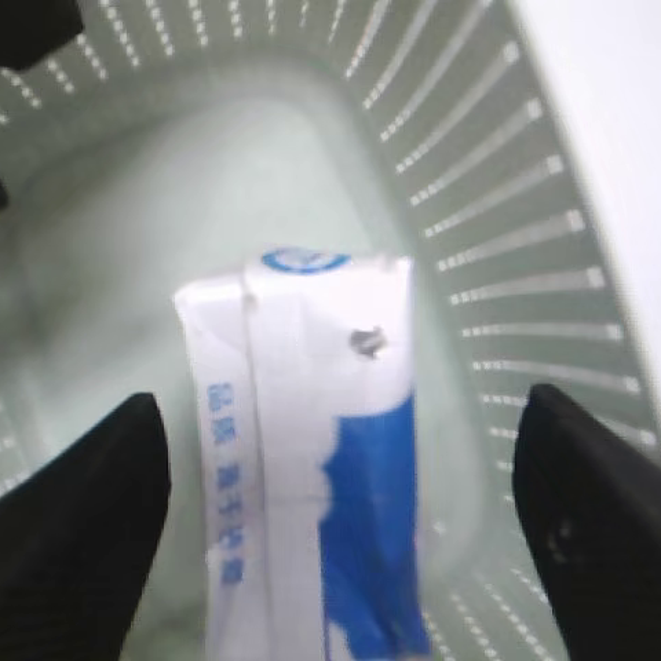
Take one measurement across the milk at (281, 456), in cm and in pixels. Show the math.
Physical span ≈ 3.7 cm
Opposite edges: (202, 460), (414, 451)
Apparent span = √((414 − 202)² + (460 − 451)²) = 212 px
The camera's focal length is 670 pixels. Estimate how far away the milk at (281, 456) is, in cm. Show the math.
Depth = focal length × physical span / apparent span = 670 × 3.7 / 212 = 11.7 cm
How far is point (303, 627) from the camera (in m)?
0.12
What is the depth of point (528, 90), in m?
0.15
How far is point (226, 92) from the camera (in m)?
0.24
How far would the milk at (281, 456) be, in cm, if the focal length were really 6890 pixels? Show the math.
Depth = focal length × physical span / apparent span = 6890 × 3.7 / 212 = 120.2 cm
